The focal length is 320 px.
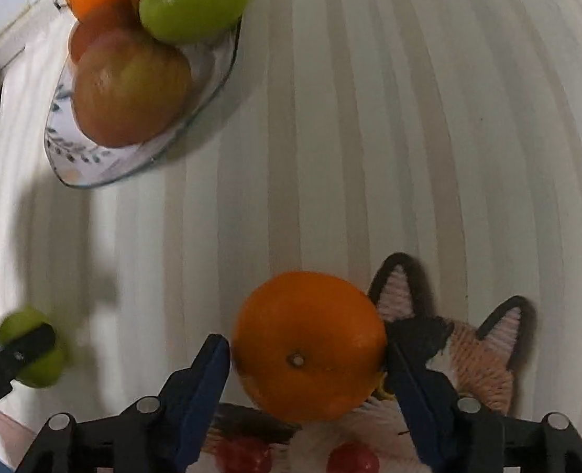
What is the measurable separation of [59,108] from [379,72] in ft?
0.744

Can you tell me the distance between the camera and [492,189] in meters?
0.142

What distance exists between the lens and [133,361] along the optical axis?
173 millimetres

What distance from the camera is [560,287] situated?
127 mm

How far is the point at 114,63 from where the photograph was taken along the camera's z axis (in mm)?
121

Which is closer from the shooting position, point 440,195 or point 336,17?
point 440,195

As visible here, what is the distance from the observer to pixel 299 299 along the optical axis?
11.5 cm

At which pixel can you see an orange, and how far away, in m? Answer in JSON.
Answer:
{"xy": [309, 345], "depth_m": 0.109}

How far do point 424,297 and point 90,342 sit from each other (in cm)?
21.0

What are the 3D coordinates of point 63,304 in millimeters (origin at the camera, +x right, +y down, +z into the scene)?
(-169, 46, 192)

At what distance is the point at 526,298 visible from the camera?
131 mm

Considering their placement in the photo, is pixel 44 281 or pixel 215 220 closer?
pixel 215 220

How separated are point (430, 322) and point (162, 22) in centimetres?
19.7

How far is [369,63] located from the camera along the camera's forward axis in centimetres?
16.5

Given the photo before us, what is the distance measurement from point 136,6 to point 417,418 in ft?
0.855

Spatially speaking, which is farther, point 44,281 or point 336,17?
point 44,281

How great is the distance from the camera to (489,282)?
0.450 ft

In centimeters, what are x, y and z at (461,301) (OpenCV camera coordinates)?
(8.3, 3.1, 13.9)
